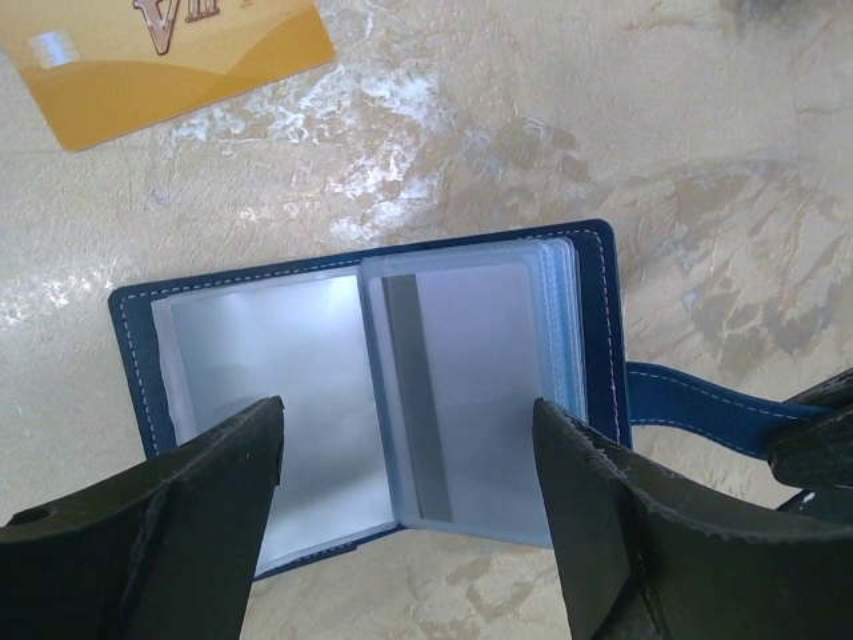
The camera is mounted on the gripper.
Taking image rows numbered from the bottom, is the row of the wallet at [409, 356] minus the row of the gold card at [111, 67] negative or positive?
negative

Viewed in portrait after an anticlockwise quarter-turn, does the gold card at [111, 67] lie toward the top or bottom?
bottom

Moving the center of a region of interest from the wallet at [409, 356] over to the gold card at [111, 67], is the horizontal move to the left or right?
left

